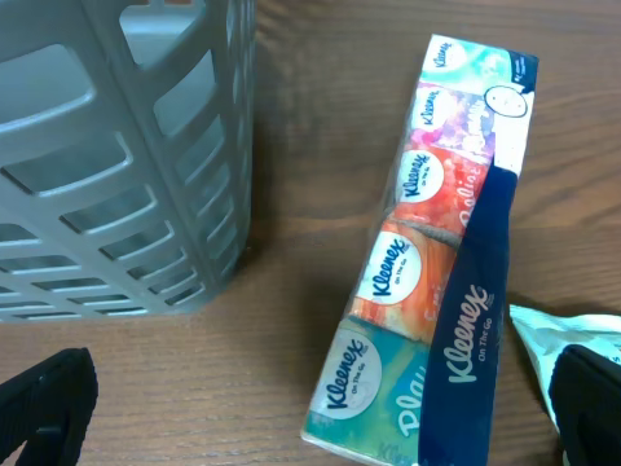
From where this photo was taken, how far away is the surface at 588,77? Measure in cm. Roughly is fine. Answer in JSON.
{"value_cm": 34}
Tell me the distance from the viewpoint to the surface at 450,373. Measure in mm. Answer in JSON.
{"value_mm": 174}
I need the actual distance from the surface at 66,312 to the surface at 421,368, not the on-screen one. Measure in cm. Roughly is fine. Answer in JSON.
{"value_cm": 16}
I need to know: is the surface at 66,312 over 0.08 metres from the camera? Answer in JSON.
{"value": true}
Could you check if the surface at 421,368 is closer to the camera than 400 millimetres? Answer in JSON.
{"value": true}
